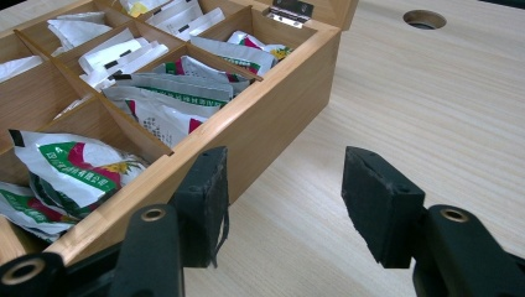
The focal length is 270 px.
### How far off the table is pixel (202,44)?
About 76 mm.

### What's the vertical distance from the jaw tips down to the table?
About 85 mm.

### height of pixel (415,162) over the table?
About 0 mm.

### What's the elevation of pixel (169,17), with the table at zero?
About 67 mm.

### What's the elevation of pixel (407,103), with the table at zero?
About 0 mm.

